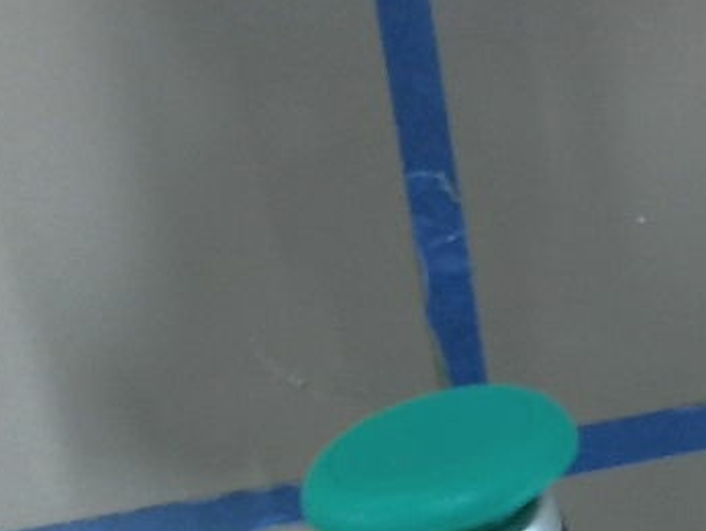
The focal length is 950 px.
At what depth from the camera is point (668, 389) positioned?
18.4 centimetres

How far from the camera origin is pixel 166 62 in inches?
6.96

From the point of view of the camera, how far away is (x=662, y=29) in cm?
17.6

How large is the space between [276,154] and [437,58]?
3.5cm

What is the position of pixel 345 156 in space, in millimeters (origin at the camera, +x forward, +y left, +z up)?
(179, 1, 20)

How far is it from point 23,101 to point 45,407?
0.057m

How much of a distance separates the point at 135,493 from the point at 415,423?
0.214ft

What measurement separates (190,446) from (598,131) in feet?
0.324

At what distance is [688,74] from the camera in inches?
6.97

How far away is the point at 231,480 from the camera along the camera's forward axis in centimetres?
18.5

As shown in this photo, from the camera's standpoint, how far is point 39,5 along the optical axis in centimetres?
17.5

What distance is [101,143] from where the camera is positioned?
17.8cm

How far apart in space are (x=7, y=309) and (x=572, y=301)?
0.349 feet

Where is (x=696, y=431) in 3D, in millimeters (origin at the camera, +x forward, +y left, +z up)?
(185, -69, -33)

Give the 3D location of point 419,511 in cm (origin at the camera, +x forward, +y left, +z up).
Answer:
(12.7, -0.9, -3.3)

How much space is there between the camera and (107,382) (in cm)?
18.3

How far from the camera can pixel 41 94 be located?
0.177 m

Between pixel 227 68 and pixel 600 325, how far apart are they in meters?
0.086
